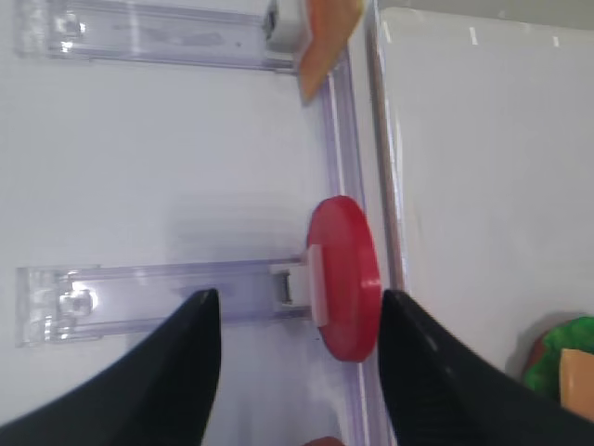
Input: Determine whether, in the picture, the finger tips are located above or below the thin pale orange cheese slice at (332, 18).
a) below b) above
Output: a)
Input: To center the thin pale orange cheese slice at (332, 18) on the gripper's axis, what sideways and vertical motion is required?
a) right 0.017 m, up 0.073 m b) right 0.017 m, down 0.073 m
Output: a)
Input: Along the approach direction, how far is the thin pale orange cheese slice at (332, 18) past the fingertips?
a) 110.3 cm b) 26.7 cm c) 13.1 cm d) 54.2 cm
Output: c)
